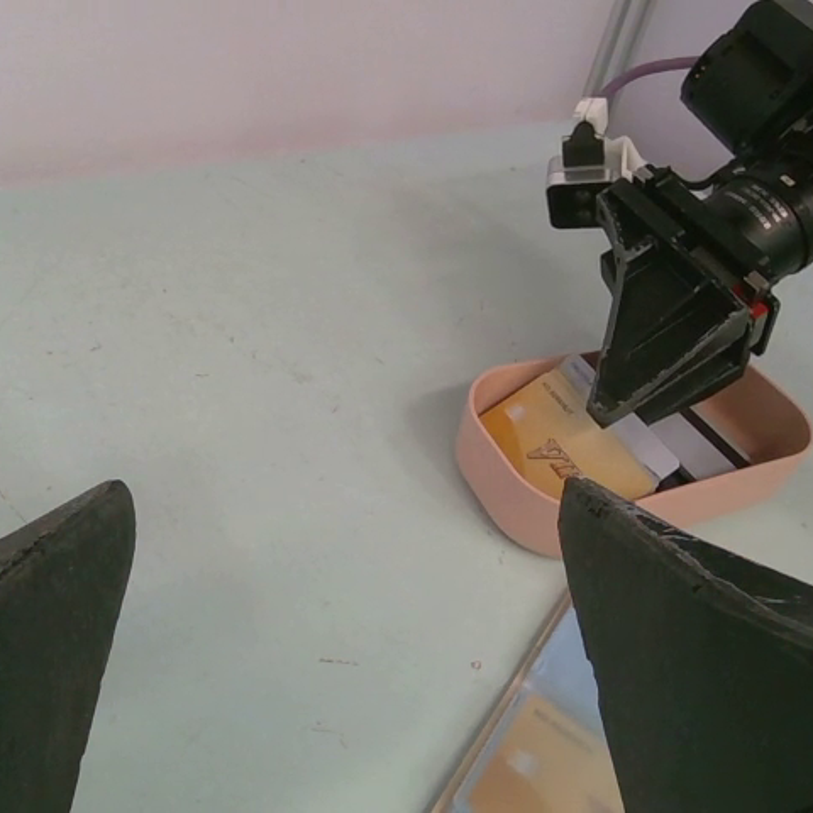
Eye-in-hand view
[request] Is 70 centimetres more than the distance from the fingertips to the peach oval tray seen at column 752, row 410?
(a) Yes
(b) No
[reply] a
